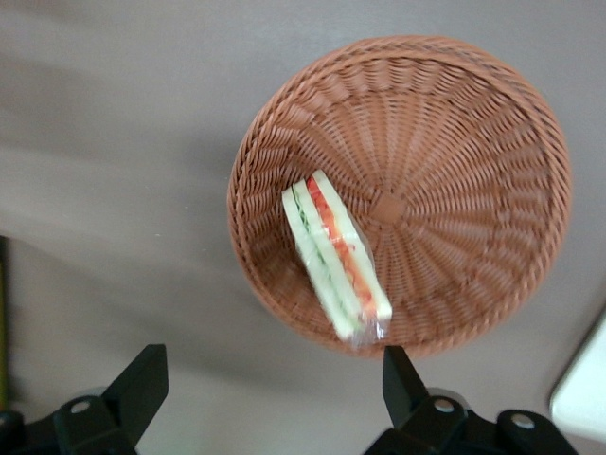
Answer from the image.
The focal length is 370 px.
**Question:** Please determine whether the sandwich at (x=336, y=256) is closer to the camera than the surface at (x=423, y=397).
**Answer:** nope

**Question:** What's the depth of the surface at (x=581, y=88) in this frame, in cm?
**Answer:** Approximately 32.0 centimetres.

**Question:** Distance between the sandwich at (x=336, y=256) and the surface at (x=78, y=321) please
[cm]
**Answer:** roughly 34.6 centimetres

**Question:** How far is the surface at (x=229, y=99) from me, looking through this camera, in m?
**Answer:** Roughly 0.345 metres.

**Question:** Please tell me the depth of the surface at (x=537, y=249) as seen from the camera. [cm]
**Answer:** Estimated at 32.4 centimetres.

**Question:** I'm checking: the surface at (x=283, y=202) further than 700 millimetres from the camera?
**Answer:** nope

